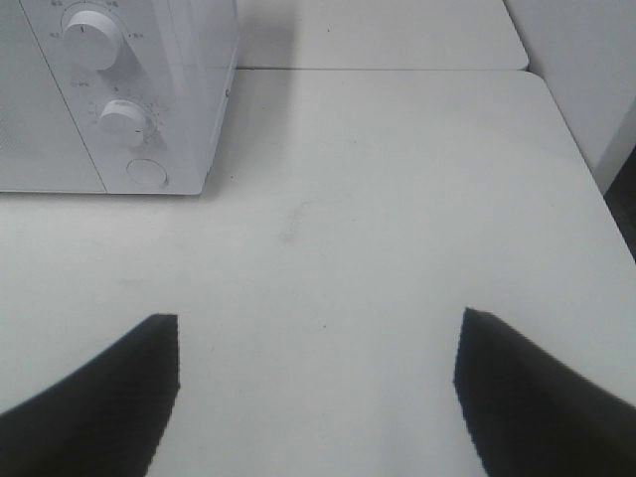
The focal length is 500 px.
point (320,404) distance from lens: 372 millimetres.
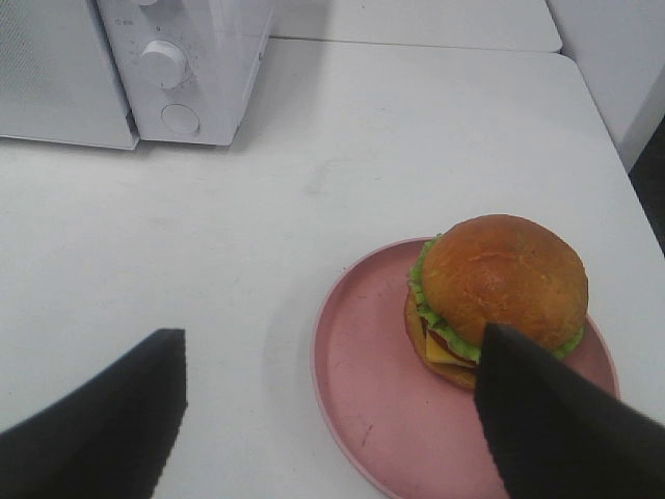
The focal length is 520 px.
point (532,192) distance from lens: 513 millimetres.
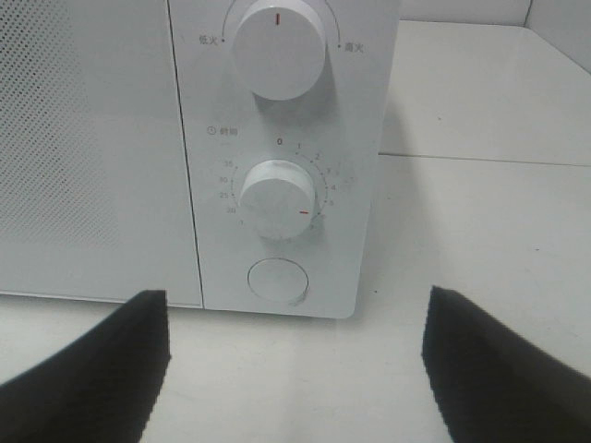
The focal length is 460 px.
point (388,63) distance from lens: 197 millimetres.
